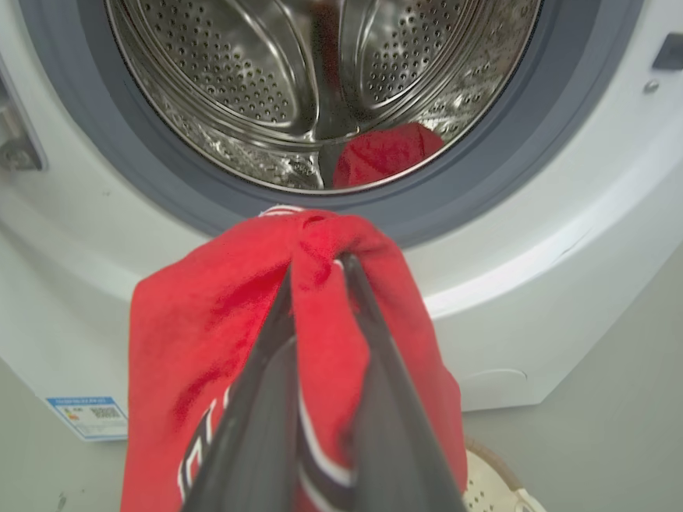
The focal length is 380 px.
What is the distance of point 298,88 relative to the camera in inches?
24.12

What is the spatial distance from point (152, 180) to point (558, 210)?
31.3 cm

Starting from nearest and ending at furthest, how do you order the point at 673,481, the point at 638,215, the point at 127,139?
the point at 127,139
the point at 638,215
the point at 673,481

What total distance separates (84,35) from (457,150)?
0.281 m

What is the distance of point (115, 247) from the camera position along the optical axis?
292mm

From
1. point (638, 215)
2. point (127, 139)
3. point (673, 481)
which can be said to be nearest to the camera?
point (127, 139)

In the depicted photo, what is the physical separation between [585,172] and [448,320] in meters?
0.170

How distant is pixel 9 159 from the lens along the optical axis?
0.754 feet

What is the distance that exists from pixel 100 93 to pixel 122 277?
0.146 m

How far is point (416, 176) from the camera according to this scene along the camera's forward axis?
0.360 m

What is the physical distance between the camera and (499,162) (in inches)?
11.32

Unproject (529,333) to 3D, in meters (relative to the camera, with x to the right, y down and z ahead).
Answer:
(0.193, 0.080, 0.402)

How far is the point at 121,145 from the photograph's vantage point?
0.237 meters

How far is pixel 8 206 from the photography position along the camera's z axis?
0.812ft

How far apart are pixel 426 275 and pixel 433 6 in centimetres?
44.3

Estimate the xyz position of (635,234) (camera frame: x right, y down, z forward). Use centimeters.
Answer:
(24.2, -1.8, 31.7)

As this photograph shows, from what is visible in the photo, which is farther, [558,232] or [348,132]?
[348,132]

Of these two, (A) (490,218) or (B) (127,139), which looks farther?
(A) (490,218)

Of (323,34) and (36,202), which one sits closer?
(36,202)

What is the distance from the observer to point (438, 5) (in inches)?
21.91

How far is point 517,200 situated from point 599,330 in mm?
223

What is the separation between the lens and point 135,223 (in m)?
0.280

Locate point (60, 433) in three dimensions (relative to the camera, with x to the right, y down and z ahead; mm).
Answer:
(-382, 242, 508)
